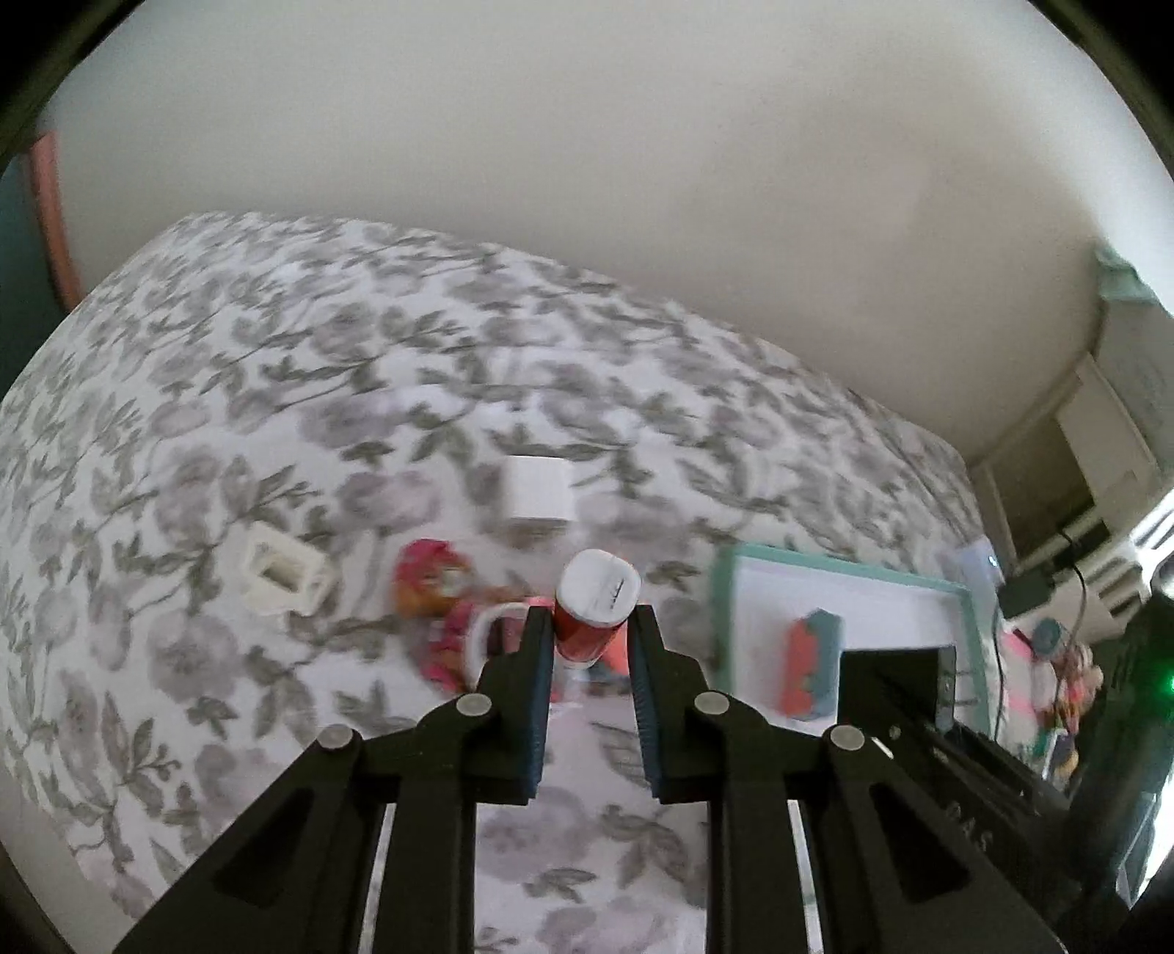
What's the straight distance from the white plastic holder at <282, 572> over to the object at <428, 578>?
93 mm

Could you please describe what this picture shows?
A black two-fingered gripper holds a small red and white object above a floral-patterned cloth, on which lie a few small items and a white tray with a green rim.

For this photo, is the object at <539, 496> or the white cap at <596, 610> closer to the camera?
The white cap

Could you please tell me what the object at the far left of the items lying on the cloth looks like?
It is a small cream-coloured piece with a rectangular opening in its middle.

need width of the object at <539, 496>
42 mm

